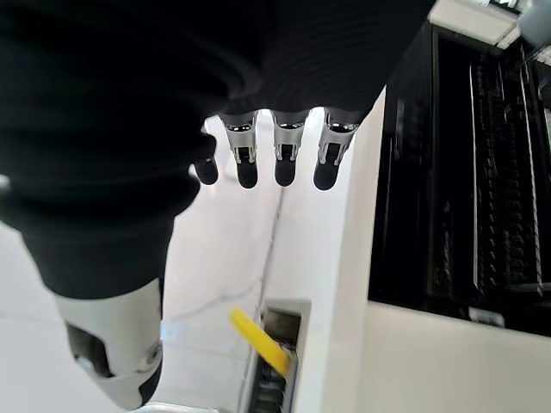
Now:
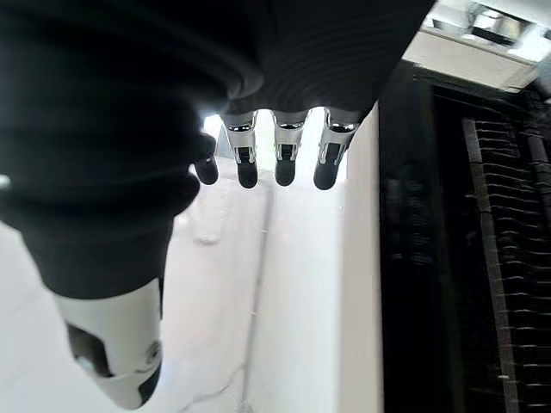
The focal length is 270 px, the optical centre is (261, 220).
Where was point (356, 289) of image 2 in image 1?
[368, 145]
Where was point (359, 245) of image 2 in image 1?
[372, 122]
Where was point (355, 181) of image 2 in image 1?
hidden
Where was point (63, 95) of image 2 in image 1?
on the gripper
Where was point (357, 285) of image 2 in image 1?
[369, 143]
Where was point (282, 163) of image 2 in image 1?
on the gripper
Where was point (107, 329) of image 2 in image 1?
on the gripper
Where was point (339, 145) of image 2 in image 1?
on the gripper
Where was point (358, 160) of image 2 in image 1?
hidden
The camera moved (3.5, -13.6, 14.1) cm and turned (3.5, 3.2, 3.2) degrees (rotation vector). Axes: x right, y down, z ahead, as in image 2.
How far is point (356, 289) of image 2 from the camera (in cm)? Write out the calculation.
Match in image 1: (368, 145)
Lens distortion: small
With the camera's turn undone = (368, 145) rotated by (-3.5, -3.2, -3.2) degrees = (346, 159)
Shift in y = 159 − 289 = -130 px
Pixels from centre = 159 − 220 = -61 px
Depth = (focal length × move down − pixels from centre × move ahead) ÷ shift = (270 × (-13.6) − (-61) × 14.1) ÷ (-130) = (-3672 − (-860.1)) ÷ (-130) = -2811.9 ÷ (-130) = 21.6 cm
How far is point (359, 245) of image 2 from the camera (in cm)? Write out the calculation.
Match in image 1: (372, 122)
Lens distortion: small
With the camera's turn undone = (372, 122) rotated by (-3.5, -3.2, -3.2) degrees = (348, 137)
Shift in y = 137 − 245 = -108 px
Pixels from centre = 137 − 220 = -83 px
Depth = (focal length × move down − pixels from centre × move ahead) ÷ shift = (270 × (-13.6) − (-83) × 14.1) ÷ (-108) = (-3672 − (-1170.3)) ÷ (-108) = -2501.7 ÷ (-108) = 23.2 cm
